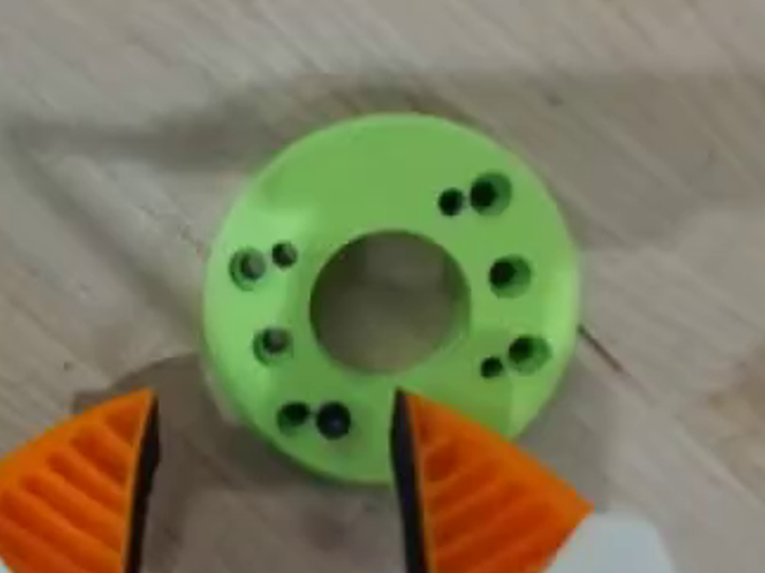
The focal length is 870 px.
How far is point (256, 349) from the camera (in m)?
0.218
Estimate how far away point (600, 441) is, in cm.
23.6
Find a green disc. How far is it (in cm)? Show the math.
Position in the image: (387, 174)
Edge pixels: (209, 355), (566, 230)
Apparent size = sqrt((566 - 209)^2 + (355 - 230)^2) = 378 px
Physical size ≈ 9.2 cm
Distance = focal length * physical size / apparent size = 870 * 9.2 / 378 = 21.2 cm
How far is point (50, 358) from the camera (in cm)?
23.8
